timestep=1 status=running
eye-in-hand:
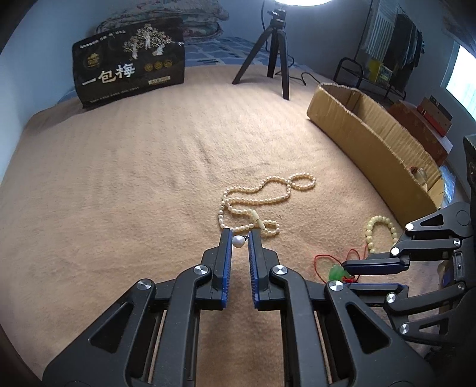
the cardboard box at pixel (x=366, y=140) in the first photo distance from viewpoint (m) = 0.19
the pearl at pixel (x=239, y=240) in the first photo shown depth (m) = 0.13
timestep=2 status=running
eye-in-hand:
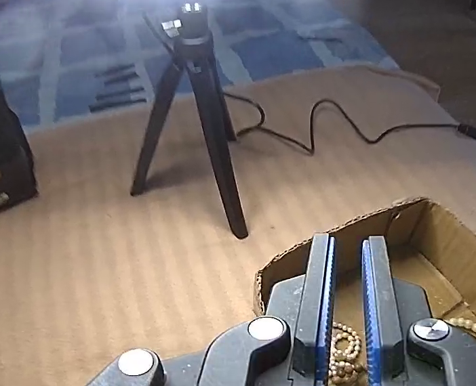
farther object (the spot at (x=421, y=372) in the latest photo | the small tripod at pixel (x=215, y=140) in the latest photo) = small tripod at pixel (x=215, y=140) in the latest photo
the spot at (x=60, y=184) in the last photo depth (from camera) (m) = 0.42
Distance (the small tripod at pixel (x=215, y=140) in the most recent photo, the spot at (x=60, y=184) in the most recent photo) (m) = 0.20
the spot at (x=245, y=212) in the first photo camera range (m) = 0.16
